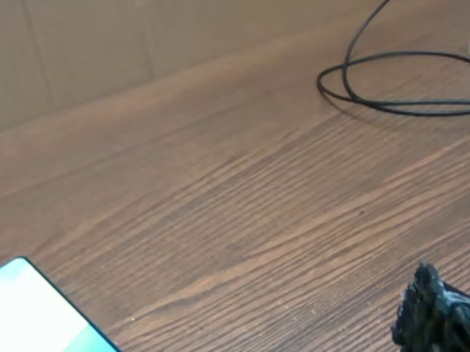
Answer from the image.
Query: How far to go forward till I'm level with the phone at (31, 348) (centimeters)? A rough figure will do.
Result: That'd be 13 cm.
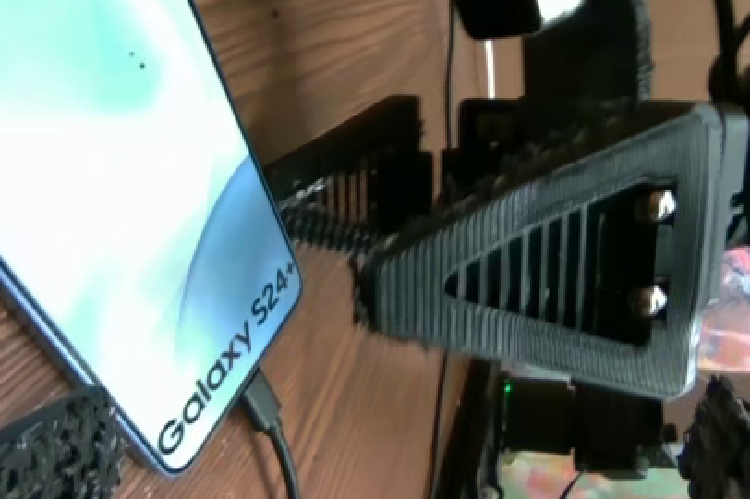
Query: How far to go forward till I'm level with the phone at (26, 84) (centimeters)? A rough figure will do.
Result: That'd be 4 cm.
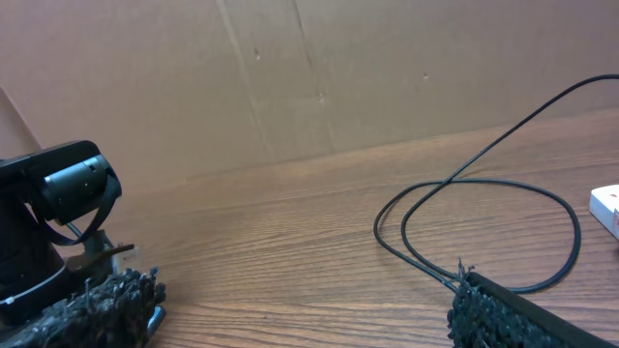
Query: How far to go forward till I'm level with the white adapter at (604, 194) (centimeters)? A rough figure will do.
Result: That'd be 19 cm.
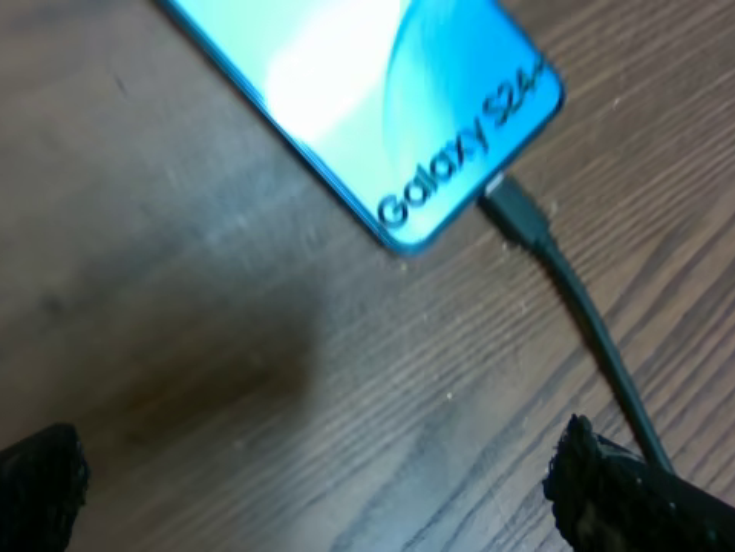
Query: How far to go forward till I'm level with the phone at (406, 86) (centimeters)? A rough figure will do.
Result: That'd be 8 cm.
